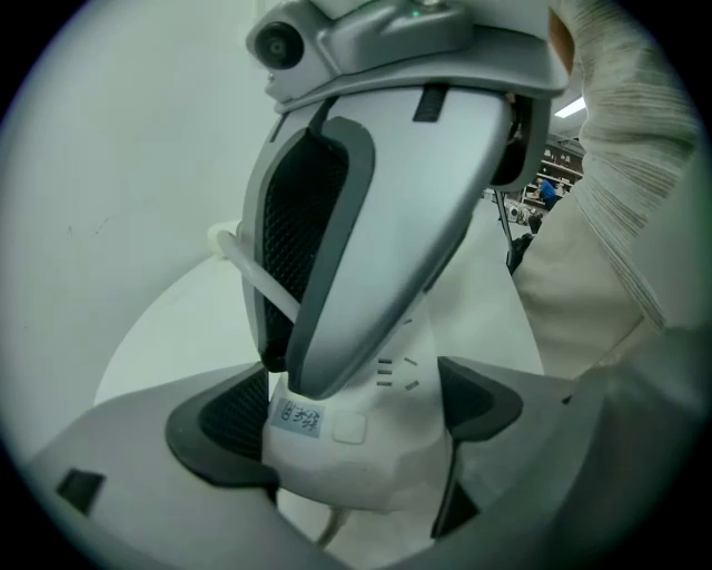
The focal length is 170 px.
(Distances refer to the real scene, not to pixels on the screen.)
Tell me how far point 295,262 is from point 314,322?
53 millimetres

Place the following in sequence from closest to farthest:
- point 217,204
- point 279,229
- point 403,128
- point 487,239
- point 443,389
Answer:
point 403,128 < point 443,389 < point 279,229 < point 487,239 < point 217,204

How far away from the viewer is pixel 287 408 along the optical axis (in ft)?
0.201

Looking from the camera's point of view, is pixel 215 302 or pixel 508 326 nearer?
pixel 508 326

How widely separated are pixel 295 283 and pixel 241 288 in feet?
0.544

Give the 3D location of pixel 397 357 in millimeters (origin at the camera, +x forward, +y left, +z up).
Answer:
(78, -21, -38)

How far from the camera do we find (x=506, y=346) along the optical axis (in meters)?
0.107

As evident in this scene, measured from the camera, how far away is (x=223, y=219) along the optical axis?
0.329 m

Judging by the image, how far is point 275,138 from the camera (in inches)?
2.89

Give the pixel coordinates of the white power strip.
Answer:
(346, 469)

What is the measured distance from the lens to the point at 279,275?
0.088 metres

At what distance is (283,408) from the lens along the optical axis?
61 millimetres

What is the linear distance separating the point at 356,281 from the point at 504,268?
25.1 centimetres

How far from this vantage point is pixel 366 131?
0.146 feet

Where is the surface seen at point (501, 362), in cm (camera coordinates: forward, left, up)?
(9.9, -11.4, -6.2)

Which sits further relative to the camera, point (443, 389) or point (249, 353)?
point (249, 353)

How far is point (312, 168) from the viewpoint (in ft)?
0.258
